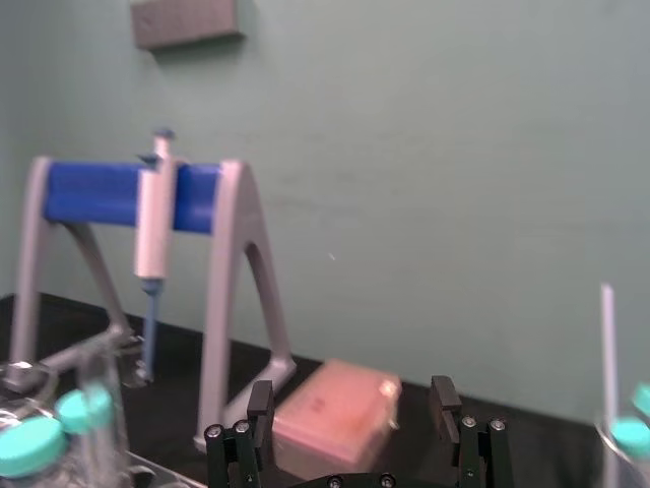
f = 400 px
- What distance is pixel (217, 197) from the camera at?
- Maybe 37.5cm.
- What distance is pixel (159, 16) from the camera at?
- Maybe 79.7cm.
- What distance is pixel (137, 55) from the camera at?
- Maybe 89.1cm.
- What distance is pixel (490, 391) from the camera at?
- Maybe 75.2cm.
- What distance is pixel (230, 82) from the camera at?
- Maybe 80.9cm.
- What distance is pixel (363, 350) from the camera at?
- Maybe 84.2cm.
